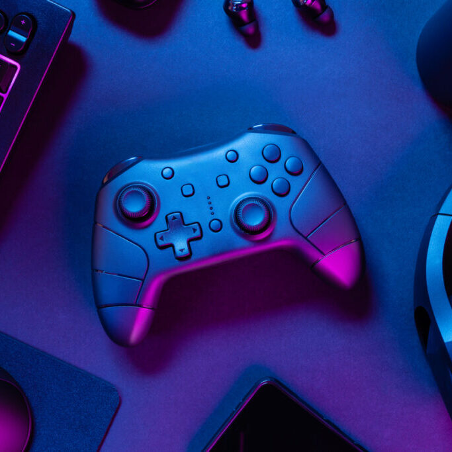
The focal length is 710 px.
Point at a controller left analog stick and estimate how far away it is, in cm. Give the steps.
Position in the image: (136, 203)
Endpoints: (123, 189), (149, 216)
Size in pixels = sqrt((149 - 123)^2 + (216 - 189)^2) = 37 px
True size ≈ 2.1 cm
Distance = focal length * true size / size in pixels = 710 * 2.1 / 37 = 40.3 cm
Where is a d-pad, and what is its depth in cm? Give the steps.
Position in the image: (179, 235)
Endpoints: (162, 248), (190, 223)
Size in pixels = sqrt((190 - 162)^2 + (248 - 223)^2) = 38 px
True size ≈ 2.1 cm
Distance = focal length * true size / size in pixels = 710 * 2.1 / 38 = 39.2 cm
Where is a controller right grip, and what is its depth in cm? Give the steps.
Position in the image: (329, 229)
Endpoints: (311, 177), (349, 288)
Size in pixels = sqrt((349 - 311)^2 + (288 - 177)^2) = 117 px
True size ≈ 6.6 cm
Distance = focal length * true size / size in pixels = 710 * 6.6 / 117 = 40.1 cm
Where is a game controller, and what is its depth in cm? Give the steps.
Position in the image: (215, 220)
Endpoints: (92, 253), (336, 186)
Size in pixels = sqrt((336 - 92)^2 + (253 - 186)^2) = 253 px
True size ≈ 14.2 cm
Distance = focal length * true size / size in pixels = 710 * 14.2 / 253 = 39.8 cm
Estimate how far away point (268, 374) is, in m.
0.410
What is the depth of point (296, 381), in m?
0.410
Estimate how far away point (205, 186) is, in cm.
39.7
